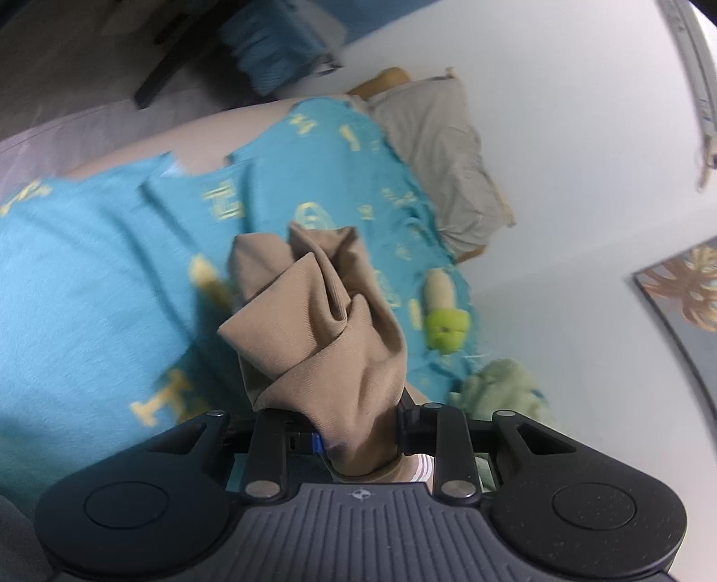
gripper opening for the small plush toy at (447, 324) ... 90 millimeters
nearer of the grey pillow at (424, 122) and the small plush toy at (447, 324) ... The small plush toy
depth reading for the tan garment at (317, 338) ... 124 millimeters
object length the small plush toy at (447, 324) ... 199 millimeters
